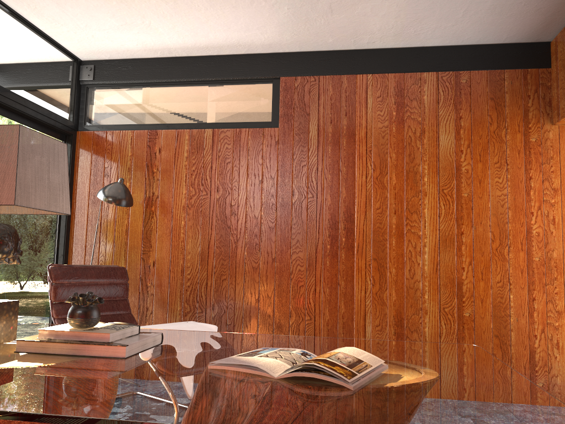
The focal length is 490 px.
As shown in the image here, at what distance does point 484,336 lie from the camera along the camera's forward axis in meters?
3.41

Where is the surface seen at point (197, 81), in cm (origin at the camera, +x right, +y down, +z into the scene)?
(-69, -105, 395)

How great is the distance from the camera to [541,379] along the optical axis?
3.33 metres

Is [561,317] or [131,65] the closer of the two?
[561,317]

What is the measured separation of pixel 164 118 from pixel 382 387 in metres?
3.26

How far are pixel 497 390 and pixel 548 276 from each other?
2.57 meters

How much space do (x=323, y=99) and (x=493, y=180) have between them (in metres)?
1.38

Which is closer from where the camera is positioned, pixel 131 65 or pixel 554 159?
pixel 554 159

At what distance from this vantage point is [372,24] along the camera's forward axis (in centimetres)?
337

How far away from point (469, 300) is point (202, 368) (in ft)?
8.56

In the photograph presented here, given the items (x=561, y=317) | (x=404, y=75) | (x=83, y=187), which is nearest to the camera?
(x=561, y=317)

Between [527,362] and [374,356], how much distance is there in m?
2.46

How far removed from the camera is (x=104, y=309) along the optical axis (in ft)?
10.8

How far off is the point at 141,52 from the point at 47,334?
2.94 meters

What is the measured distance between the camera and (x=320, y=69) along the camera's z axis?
3787 millimetres

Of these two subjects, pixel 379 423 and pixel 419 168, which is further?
pixel 419 168

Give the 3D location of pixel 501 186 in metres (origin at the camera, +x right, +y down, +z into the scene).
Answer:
(1.56, -0.18, 3.50)

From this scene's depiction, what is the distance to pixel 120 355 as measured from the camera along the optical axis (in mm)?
1459

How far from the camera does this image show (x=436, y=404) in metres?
1.05

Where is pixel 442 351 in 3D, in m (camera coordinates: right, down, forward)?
(0.56, 0.49, 1.71)

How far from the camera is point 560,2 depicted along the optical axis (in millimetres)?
3036

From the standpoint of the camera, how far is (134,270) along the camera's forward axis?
385 cm

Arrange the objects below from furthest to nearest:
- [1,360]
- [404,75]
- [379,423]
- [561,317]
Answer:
[404,75], [561,317], [1,360], [379,423]
